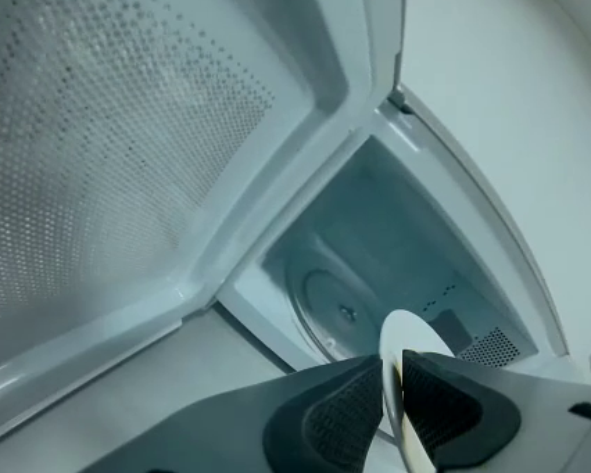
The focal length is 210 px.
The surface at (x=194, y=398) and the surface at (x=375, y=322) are 33.0 cm apart.
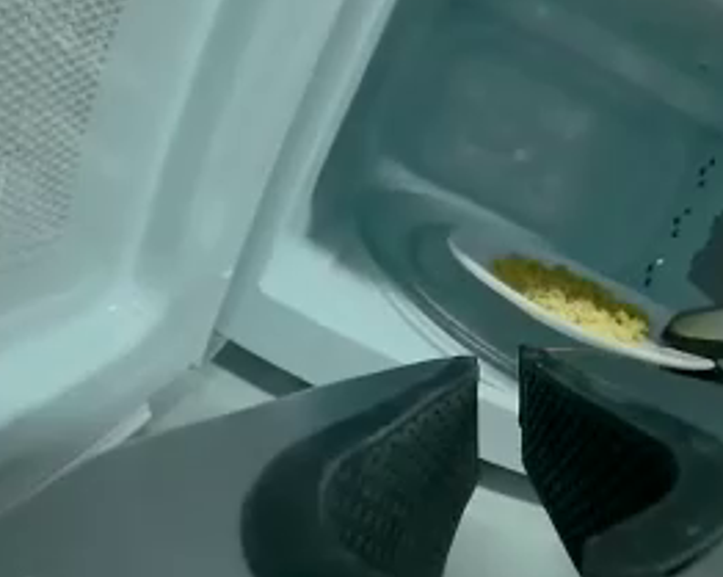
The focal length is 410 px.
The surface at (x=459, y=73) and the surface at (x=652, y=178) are 21.8 cm apart.
